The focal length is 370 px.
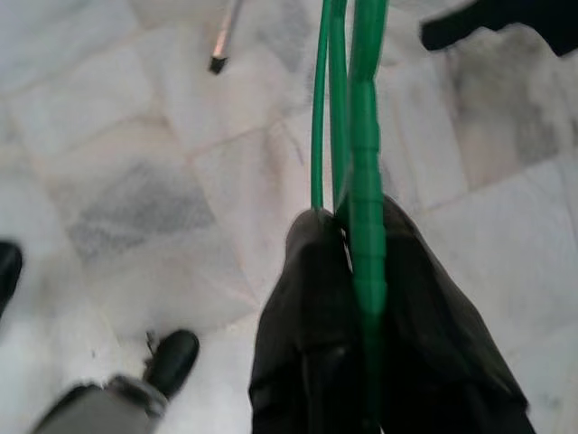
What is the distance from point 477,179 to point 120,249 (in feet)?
2.48

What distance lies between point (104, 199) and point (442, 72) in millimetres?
765

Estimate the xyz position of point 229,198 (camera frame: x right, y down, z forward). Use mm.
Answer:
(-108, -28, 691)

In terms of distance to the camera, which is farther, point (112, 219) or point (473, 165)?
point (473, 165)

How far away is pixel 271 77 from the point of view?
2.404 ft

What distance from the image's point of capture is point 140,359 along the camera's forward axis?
0.63 meters

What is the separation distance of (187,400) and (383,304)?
0.68 m

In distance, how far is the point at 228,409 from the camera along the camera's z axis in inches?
25.27

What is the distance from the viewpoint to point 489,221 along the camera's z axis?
817 mm

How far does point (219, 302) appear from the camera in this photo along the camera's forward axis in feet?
2.18

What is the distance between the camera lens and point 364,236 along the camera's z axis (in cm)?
6.2

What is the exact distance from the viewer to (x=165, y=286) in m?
0.65

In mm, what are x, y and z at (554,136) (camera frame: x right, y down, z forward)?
(641, -182, 870)

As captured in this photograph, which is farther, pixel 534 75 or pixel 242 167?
pixel 534 75

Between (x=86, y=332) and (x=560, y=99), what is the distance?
114.1 cm

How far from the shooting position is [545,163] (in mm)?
859

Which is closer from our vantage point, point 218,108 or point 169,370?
point 169,370

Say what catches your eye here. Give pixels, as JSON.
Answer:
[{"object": "green hanger", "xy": [366, 136]}]
